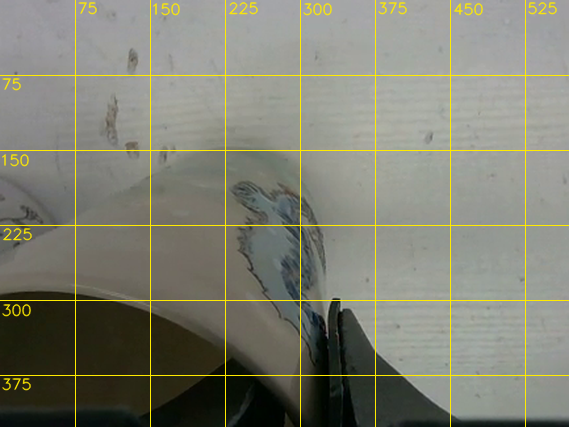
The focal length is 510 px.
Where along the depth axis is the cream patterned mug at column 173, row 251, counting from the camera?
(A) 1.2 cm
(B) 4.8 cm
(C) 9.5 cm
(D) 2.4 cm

C

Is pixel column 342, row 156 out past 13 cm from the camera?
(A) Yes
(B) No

A

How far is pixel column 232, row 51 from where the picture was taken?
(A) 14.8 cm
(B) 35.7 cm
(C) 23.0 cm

C

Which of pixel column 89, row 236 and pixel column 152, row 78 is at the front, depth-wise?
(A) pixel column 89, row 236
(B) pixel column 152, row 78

A

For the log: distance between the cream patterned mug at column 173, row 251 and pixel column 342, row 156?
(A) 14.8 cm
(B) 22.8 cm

A

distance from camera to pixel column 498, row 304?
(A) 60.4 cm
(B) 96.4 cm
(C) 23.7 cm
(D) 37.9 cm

C

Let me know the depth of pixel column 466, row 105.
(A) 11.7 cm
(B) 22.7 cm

B

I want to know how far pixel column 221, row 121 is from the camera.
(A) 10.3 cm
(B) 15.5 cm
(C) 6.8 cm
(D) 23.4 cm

D

